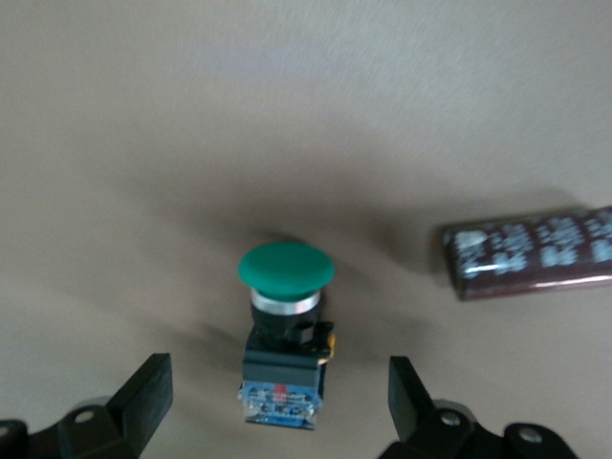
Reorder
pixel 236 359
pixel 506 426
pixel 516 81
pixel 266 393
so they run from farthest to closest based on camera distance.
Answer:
pixel 236 359 → pixel 266 393 → pixel 516 81 → pixel 506 426

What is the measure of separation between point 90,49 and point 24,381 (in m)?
0.184

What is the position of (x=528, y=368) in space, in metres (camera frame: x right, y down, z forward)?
(0.101, 0.063, 0.169)

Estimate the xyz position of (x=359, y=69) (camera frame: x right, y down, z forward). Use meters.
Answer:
(0.019, -0.061, 0.140)

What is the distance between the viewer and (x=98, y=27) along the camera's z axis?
5.77 inches

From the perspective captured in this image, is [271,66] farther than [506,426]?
Yes

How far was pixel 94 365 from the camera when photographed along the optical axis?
19.8 centimetres

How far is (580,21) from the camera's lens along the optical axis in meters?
0.127

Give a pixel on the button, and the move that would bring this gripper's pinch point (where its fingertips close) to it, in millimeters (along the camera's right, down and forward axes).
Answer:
(286, 330), offset (2, -20, -15)

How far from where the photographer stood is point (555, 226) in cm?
12.9

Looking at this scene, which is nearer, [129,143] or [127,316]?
[129,143]

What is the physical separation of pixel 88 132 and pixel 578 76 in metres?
0.196

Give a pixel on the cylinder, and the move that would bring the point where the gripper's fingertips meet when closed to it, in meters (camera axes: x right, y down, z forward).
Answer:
[531,254], offset (0.088, -0.052, -0.037)

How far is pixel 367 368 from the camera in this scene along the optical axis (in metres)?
0.179

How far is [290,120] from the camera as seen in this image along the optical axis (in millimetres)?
149

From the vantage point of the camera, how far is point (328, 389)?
7.27 inches

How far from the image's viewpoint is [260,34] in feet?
0.461

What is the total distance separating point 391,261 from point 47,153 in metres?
0.161

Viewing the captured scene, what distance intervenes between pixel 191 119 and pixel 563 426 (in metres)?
0.222
